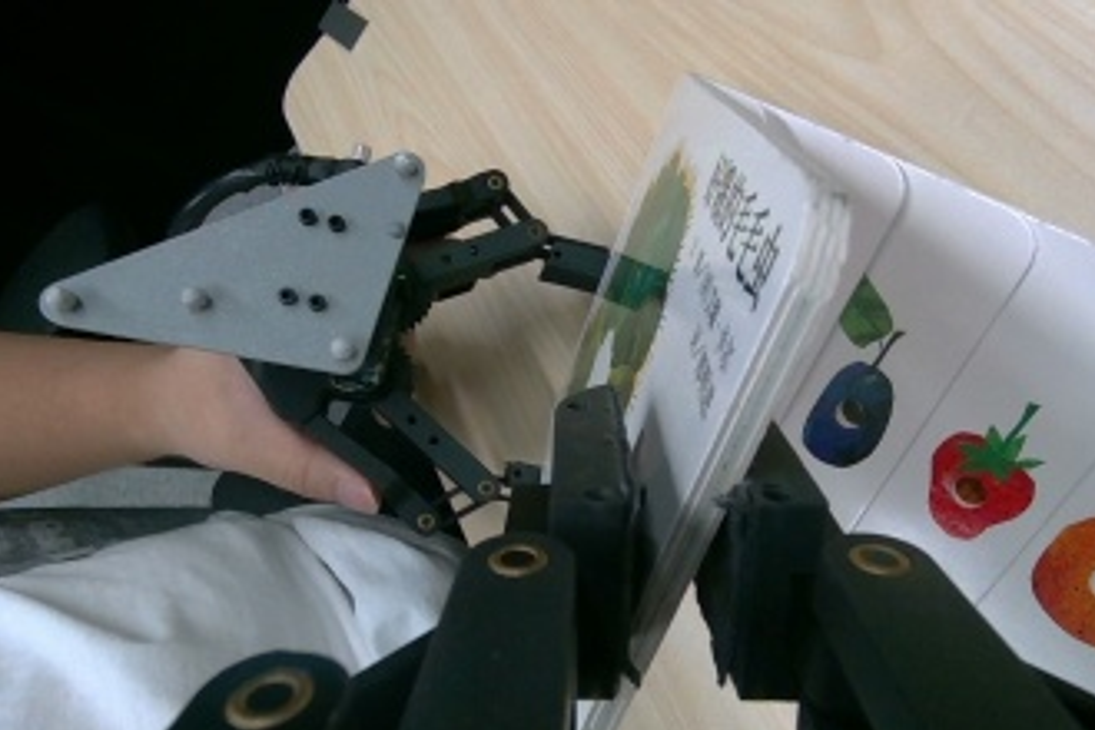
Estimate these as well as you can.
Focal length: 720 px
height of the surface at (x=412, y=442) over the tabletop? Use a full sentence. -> The surface at (x=412, y=442) is 64mm above the tabletop.
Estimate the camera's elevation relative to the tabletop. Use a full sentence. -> The lens's height over the tabletop is 234mm.
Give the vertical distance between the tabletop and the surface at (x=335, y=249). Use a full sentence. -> Measured up from the tabletop, the surface at (x=335, y=249) is at 126mm.
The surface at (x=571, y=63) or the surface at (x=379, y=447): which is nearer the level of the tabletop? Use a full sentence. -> Of the surface at (x=571, y=63) and the surface at (x=379, y=447), the surface at (x=571, y=63) is lower.
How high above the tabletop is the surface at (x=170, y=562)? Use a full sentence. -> Relative to the tabletop, the height of the surface at (x=170, y=562) is 42mm.
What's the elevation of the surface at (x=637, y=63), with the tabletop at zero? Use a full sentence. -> The surface at (x=637, y=63) is 0mm above the tabletop.
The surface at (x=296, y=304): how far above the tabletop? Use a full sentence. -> Measured up from the tabletop, the surface at (x=296, y=304) is at 129mm.
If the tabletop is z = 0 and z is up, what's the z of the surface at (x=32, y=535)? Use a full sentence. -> Measured up from the tabletop, the surface at (x=32, y=535) is at 60mm.
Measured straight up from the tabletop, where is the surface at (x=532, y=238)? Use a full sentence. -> Relative to the tabletop, the height of the surface at (x=532, y=238) is 45mm.
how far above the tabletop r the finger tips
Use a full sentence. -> To bring its tips level with the tabletop, the hand must descend 135mm.
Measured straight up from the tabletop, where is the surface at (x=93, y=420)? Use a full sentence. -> Measured up from the tabletop, the surface at (x=93, y=420) is at 87mm.
